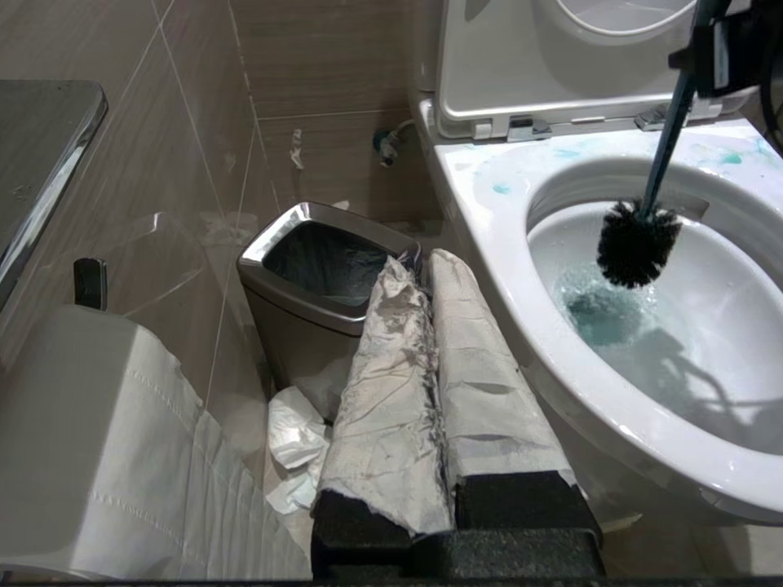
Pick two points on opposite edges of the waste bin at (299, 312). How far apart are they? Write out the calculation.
Actual span ~ 27.6 cm
Opposite edges: (271, 367), (351, 212)
Span in the image = sqrt((351 - 271)**2 + (367 - 212)**2) = 174 px
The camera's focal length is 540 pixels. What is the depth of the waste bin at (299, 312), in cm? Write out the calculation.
Depth = focal length * actual span / span in the image = 540 * 27.6 / 174 = 85.7 cm
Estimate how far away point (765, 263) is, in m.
0.600
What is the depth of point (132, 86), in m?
0.488
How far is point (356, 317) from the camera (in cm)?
66.2
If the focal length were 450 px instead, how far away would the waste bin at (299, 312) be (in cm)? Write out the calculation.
Depth = focal length * actual span / span in the image = 450 * 27.6 / 174 = 71.4 cm
